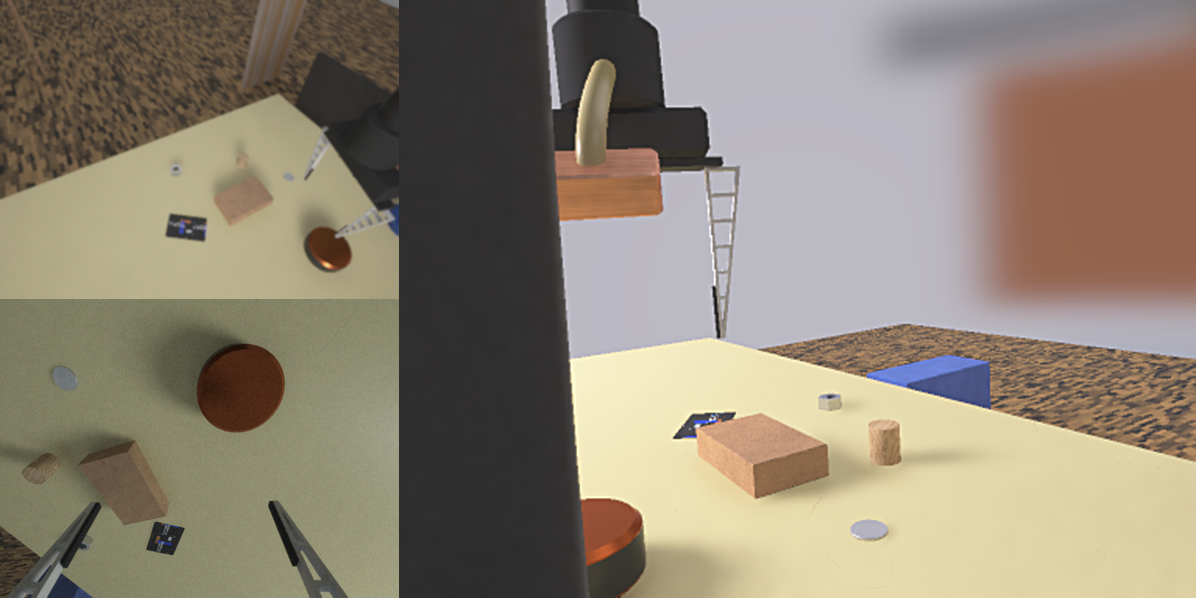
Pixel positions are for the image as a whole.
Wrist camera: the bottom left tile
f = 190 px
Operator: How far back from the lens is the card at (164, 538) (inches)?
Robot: 13.7
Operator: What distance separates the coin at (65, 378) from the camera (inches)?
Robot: 8.2
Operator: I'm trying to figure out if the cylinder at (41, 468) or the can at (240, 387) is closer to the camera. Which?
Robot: can
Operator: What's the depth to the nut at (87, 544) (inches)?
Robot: 13.3
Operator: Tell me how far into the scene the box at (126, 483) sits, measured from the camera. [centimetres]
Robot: 24.9
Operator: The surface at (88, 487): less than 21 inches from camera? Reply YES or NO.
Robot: YES
